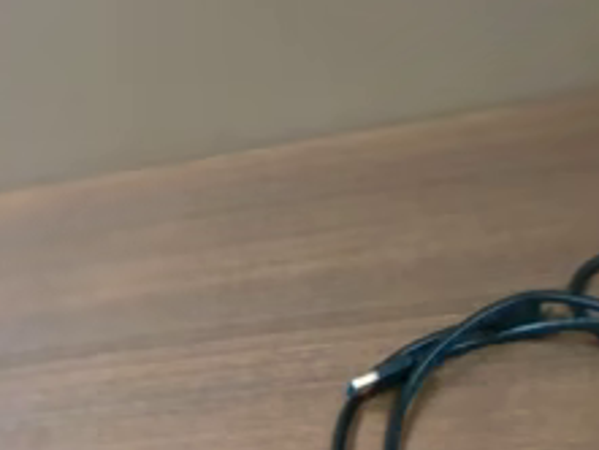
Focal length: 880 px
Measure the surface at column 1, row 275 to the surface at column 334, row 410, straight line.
0.290 metres
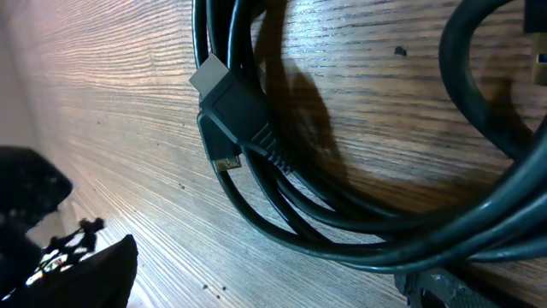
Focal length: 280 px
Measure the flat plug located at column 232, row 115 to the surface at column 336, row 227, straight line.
0.056 metres
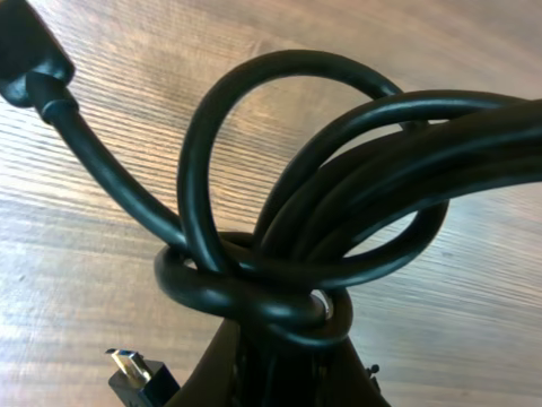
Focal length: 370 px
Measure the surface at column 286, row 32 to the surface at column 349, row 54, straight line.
0.035 metres
